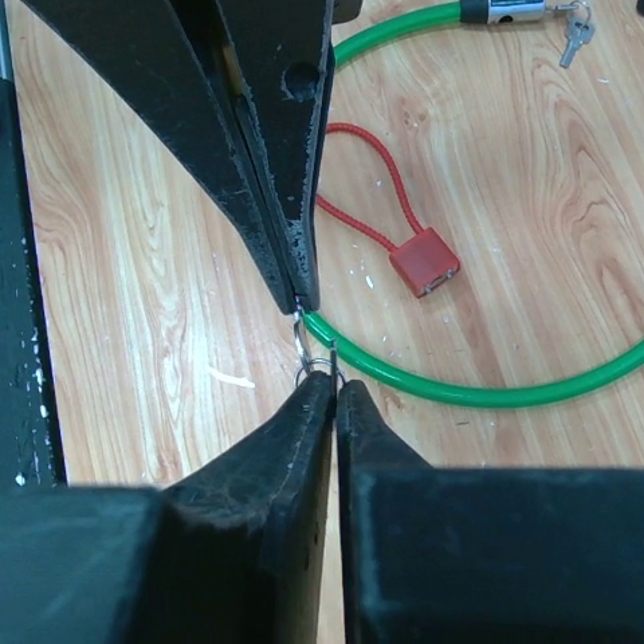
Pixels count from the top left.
(1) Say whether the thin metal key at (578, 30) is less than 0.48 m from the pincer tips. Return a boolean.
Solution: true
